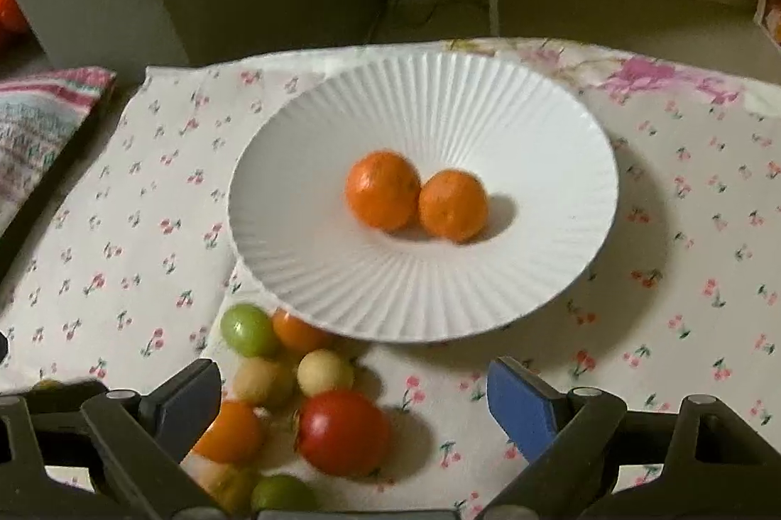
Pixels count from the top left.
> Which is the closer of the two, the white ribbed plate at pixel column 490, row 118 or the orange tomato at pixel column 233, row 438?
The orange tomato, it seems.
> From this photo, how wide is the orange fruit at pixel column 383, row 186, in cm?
The orange fruit at pixel column 383, row 186: about 3.9 cm.
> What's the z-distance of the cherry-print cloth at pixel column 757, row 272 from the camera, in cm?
The cherry-print cloth at pixel column 757, row 272 sits about 24.2 cm away.
